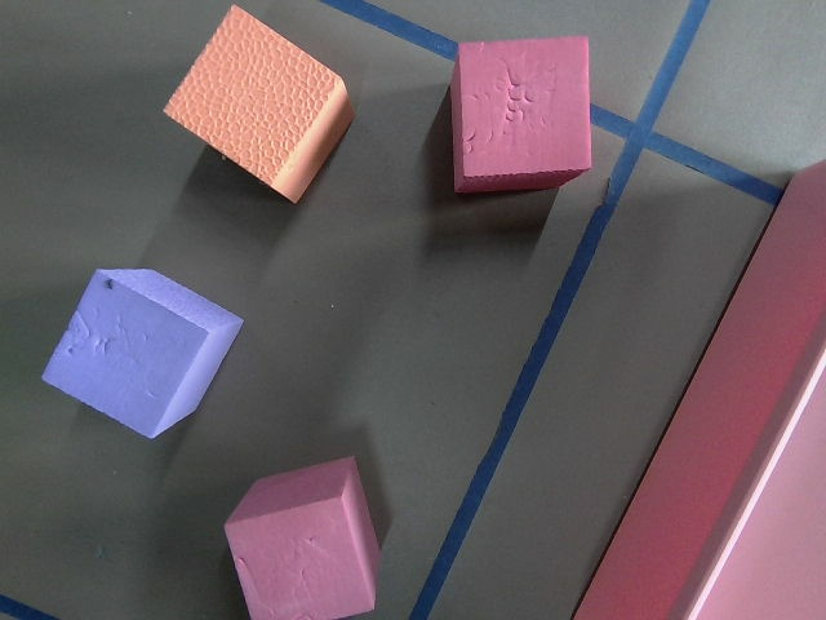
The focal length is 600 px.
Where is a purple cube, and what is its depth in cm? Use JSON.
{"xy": [138, 354], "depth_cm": 28.2}
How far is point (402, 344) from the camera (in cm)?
34.0
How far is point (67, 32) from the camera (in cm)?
33.0
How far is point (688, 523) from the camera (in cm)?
28.0
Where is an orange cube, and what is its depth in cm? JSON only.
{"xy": [256, 97], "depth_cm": 27.4}
